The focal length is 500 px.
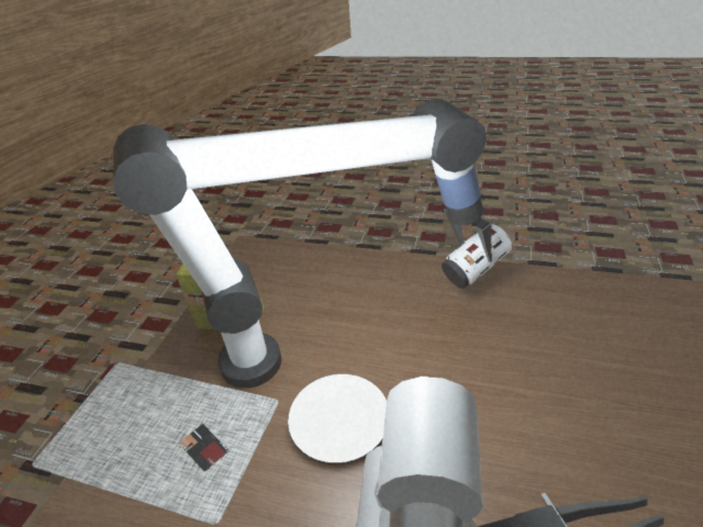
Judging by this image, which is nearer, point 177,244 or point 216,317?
point 177,244

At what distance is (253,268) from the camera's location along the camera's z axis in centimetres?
130.1

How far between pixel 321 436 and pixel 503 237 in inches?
22.17

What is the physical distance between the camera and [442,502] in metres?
0.516

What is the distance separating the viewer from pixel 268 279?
1262 mm

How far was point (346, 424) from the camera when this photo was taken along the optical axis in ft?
3.004

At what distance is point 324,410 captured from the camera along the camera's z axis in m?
0.943

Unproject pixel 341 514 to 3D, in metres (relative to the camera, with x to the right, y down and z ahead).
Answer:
(-0.017, 0.401, 0.794)

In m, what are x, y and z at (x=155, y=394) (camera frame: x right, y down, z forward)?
(-0.396, 0.265, 1.002)

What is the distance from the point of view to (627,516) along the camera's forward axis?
760mm

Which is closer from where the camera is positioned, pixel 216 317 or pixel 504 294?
pixel 216 317

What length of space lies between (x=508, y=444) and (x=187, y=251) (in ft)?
2.089

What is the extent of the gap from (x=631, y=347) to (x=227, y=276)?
2.663ft

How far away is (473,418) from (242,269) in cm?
52.5

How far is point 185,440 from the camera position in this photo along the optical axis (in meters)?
0.914

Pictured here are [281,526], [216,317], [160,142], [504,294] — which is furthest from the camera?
[504,294]

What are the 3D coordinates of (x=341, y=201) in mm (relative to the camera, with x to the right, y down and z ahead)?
(-59, -351, 2808)

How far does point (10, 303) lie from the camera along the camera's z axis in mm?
2319

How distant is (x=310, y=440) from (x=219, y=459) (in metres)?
0.164

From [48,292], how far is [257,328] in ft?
6.158

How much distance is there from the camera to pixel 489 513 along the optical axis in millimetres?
779

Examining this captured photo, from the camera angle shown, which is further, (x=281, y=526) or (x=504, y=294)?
(x=504, y=294)

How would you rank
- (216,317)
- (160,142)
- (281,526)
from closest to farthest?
(160,142) < (281,526) < (216,317)
